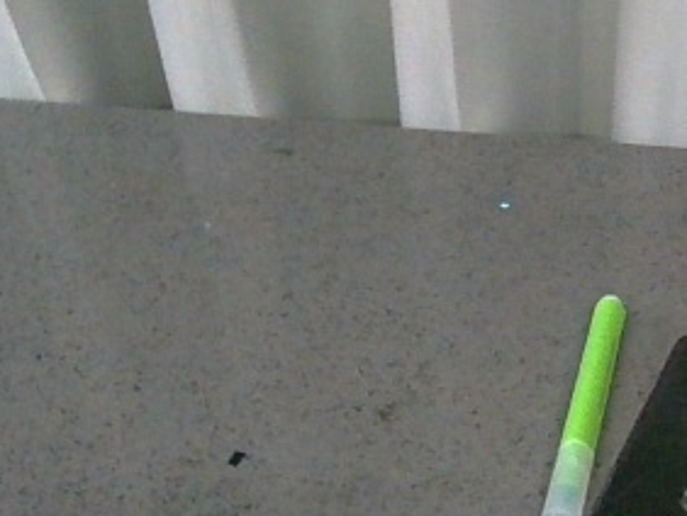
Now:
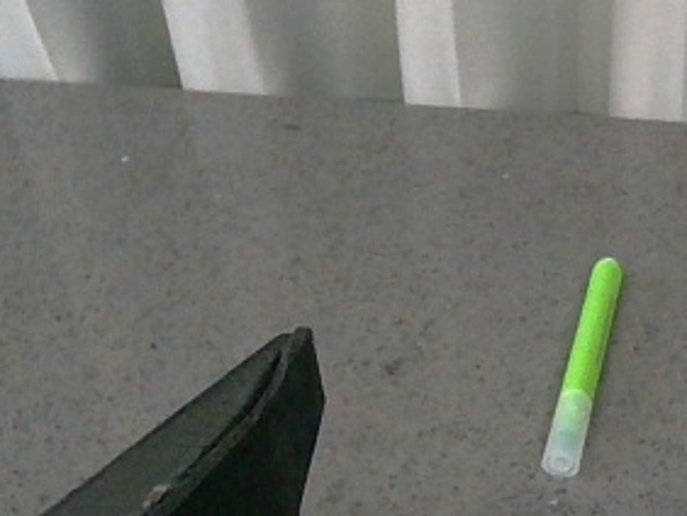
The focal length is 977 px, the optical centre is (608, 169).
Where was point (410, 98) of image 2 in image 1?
[407, 121]
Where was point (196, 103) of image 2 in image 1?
[186, 125]
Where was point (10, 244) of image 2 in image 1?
out of view
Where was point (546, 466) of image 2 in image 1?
out of view
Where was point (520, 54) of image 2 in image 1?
[520, 77]
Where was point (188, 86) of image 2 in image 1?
[179, 107]
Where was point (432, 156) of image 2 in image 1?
[429, 183]
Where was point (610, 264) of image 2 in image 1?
[613, 302]
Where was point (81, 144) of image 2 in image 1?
[67, 168]
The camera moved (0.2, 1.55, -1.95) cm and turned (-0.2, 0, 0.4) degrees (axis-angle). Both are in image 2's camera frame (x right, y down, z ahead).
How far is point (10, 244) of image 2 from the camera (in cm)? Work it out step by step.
Match in image 1: out of view, so can't triangulate
Depth by eye: about 53.0 cm
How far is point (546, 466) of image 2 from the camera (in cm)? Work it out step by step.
Match in image 1: out of view, so can't triangulate
Depth by eye: about 41.1 cm
